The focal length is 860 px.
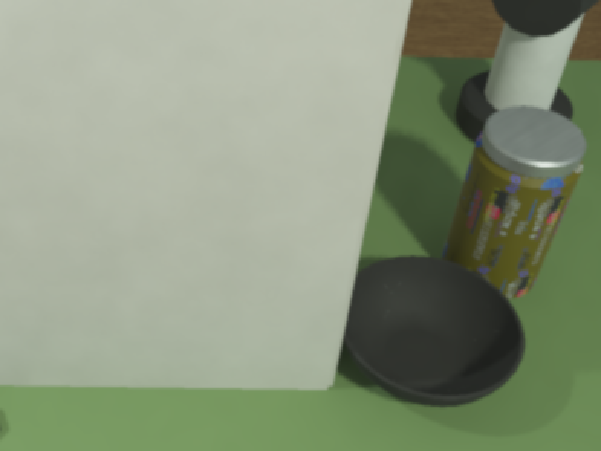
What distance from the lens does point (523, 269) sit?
716 mm

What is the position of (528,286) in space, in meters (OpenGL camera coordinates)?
(0.185, -0.050, -0.740)

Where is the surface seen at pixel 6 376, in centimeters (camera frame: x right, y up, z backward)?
(-21.9, -11.4, -62.4)

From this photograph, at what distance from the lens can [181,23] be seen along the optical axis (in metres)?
0.428

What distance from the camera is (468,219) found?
0.703 m

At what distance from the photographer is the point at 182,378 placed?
639 mm

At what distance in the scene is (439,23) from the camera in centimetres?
253.1

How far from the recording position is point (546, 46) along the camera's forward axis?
81.9 centimetres

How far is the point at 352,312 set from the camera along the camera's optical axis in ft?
2.249

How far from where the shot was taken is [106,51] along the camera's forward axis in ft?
1.426

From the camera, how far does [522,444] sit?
64.8 centimetres

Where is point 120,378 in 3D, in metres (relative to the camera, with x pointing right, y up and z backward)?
(-0.135, -0.115, -0.634)

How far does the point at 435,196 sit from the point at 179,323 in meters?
0.331

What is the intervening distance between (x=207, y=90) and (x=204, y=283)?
15.6 centimetres
